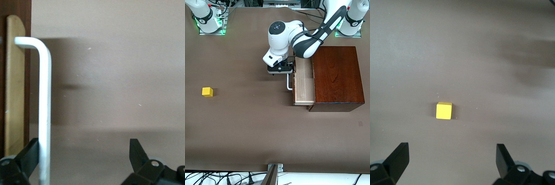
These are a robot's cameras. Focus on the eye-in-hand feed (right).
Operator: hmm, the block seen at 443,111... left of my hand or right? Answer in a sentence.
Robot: It's left for the block seen at 443,111.
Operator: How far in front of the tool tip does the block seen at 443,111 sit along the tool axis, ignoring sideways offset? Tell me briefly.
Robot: 0.326 m from the fingertips.
